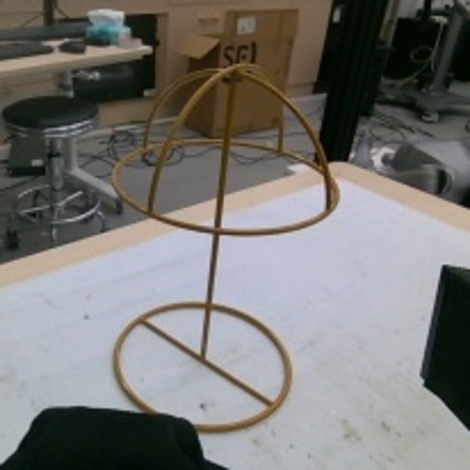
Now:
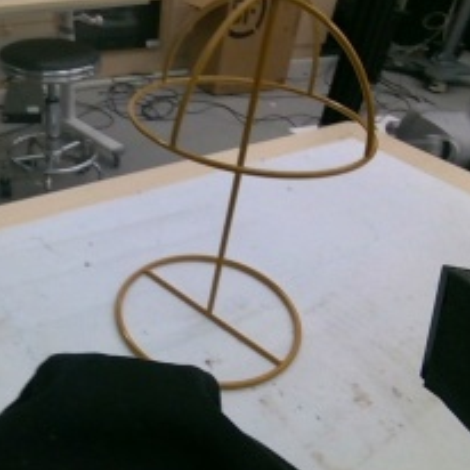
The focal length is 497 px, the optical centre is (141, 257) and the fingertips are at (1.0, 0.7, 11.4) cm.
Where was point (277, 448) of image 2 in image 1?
out of view
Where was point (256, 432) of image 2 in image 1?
out of view
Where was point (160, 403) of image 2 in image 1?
[133, 452]
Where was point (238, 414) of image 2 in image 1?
[232, 455]
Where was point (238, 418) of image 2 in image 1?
[231, 460]
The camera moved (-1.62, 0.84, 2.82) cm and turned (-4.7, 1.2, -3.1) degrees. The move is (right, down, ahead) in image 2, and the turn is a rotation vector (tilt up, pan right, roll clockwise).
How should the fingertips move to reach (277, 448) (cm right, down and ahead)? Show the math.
Match in image 1: out of view, so can't triangulate
Depth ≈ 33.4 cm
Right of the camera = (x − centre x) × depth ÷ focal length = (277 − 141) × 33.4 ÷ 497 = 9.1 cm
Down from the camera = (y − centre y) × depth ÷ focal length = (448 − 257) × 33.4 ÷ 497 = 12.8 cm
Offset = (right, down, depth) − fingertips = (9.1, 12.8, 33.4) − (1.0, 0.7, 11.4) = (8.1, 12.1, 22.0) cm
Would closing now pinch that exact spot? no
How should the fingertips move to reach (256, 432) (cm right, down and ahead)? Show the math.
Match in image 1: out of view, so can't triangulate
Depth ≈ 34.4 cm
Right of the camera = (x − centre x) × depth ÷ focal length = (256 − 141) × 34.4 ÷ 497 = 8.0 cm
Down from the camera = (y − centre y) × depth ÷ focal length = (432 − 257) × 34.4 ÷ 497 = 12.1 cm
Offset = (right, down, depth) − fingertips = (8.0, 12.1, 34.4) − (1.0, 0.7, 11.4) = (7.0, 11.4, 23.0) cm
Would closing now pinch that exact spot? no
